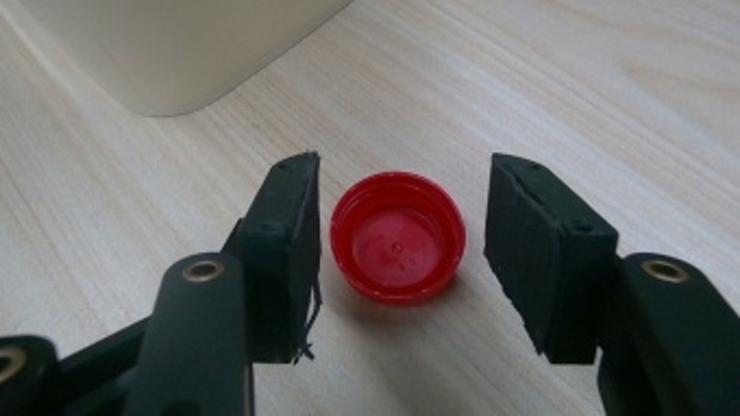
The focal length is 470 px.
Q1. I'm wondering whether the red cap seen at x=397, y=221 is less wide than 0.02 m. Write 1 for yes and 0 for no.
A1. 0

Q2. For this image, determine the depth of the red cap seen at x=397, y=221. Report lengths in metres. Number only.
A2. 0.125

